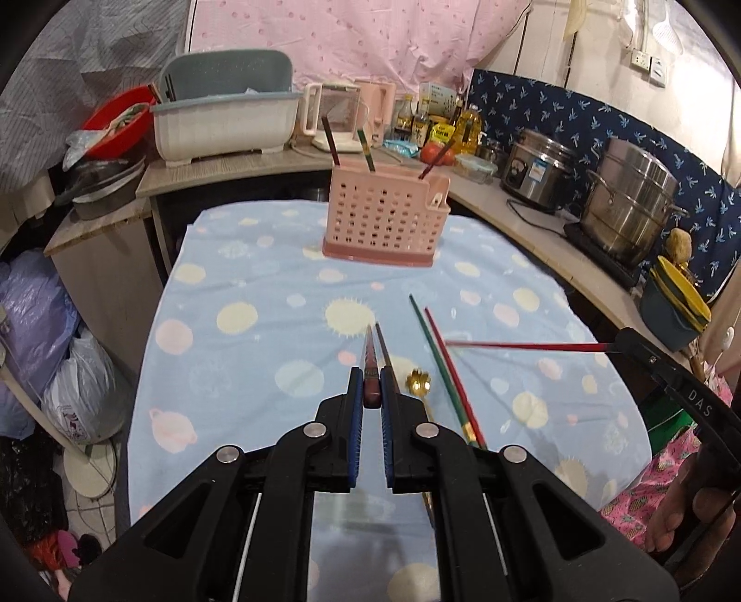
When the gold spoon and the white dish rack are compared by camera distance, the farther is the white dish rack.
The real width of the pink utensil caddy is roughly 18 centimeters.
